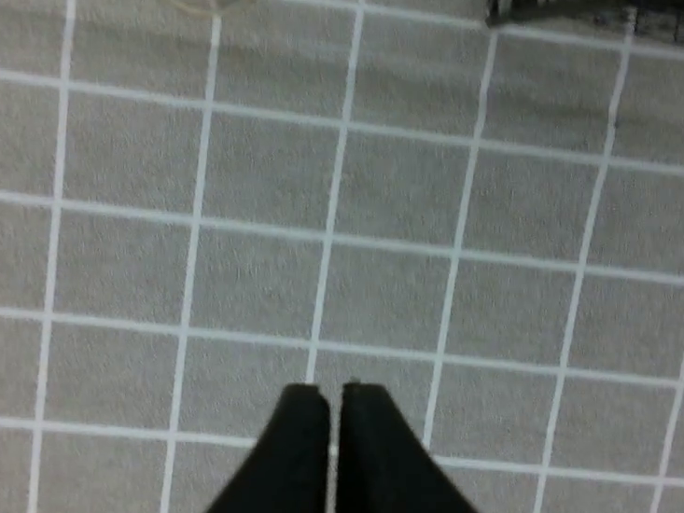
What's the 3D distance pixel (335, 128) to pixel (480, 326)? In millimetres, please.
96 mm

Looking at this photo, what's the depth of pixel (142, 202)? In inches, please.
12.0 in

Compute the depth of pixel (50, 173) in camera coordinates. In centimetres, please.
29.9 cm

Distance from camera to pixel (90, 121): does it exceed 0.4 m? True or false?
false

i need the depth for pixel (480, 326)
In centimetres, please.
33.1 cm

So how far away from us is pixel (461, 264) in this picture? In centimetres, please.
32.5 cm

